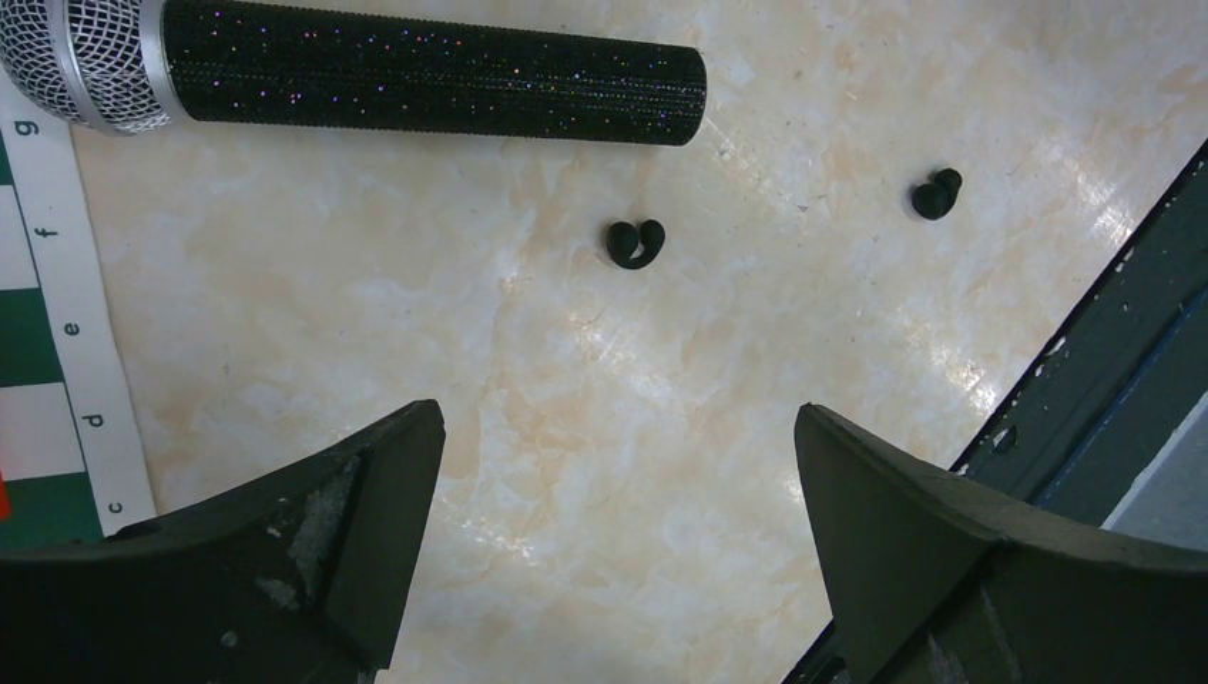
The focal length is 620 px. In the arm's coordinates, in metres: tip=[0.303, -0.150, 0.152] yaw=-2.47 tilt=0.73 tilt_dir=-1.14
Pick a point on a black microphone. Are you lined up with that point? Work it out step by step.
Black microphone: pixel (127, 64)
Spot straight below the gripper: (549, 336)
Offset right in the image: about -0.134 m
Offset up in the image: about 0.096 m
Image right, in the arm's axes = (cos(yaw), sin(yaw)) = (cos(-2.47), sin(-2.47)) = (-0.783, -0.622)
Image up, in the arm's axes = (-sin(yaw), cos(yaw)) = (0.622, -0.783)
Move = offset right * image right + offset up * image up = -0.134 * (-0.783, -0.622) + 0.096 * (0.622, -0.783) = (0.165, 0.008) m
Goal = tip + move = (0.303, -0.150) + (0.165, 0.008) = (0.468, -0.142) m
Length of the move = sqrt(0.165^2 + 0.008^2) = 0.165 m
Lined up (within 0.02 m)? 0.165 >= 0.02, so no
